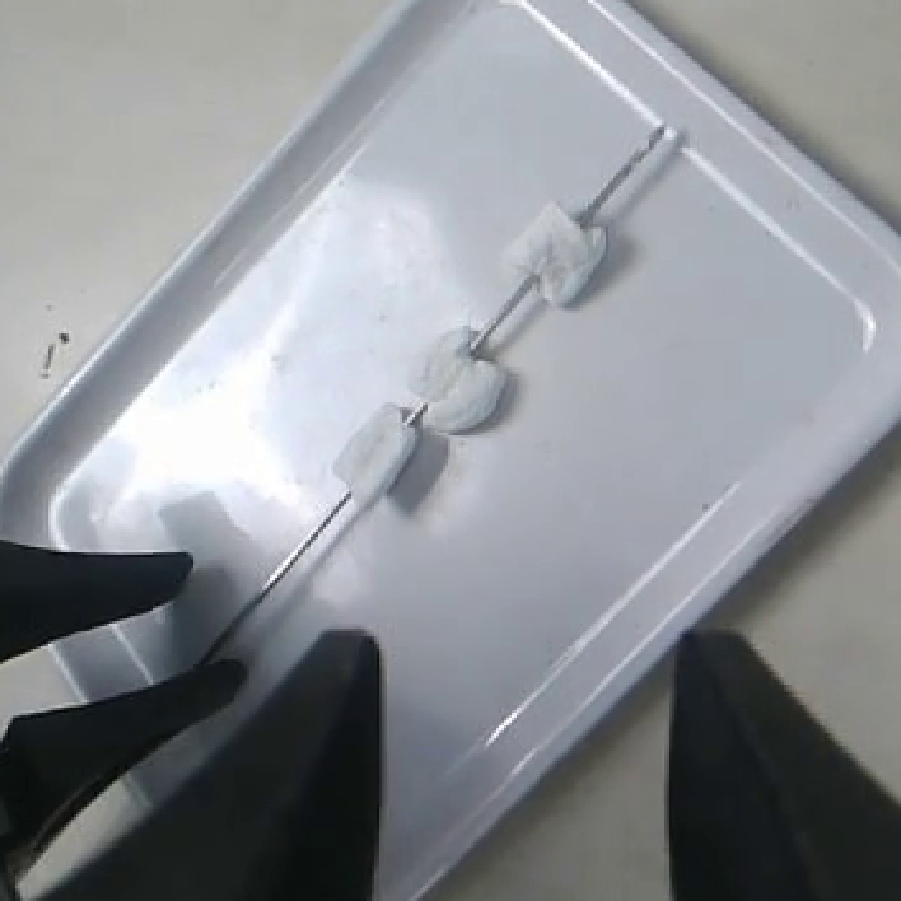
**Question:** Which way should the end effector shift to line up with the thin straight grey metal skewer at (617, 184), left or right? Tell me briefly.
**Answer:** My answer: right.

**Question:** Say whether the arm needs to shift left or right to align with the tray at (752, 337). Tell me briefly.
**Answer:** Right, I think.

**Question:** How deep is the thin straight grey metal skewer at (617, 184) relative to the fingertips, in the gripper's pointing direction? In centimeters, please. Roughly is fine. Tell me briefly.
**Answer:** 24 cm forward.

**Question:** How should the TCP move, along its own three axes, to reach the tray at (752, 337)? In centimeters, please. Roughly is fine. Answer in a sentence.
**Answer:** You'd move 6 cm right, 3 cm down and 20 cm forward.

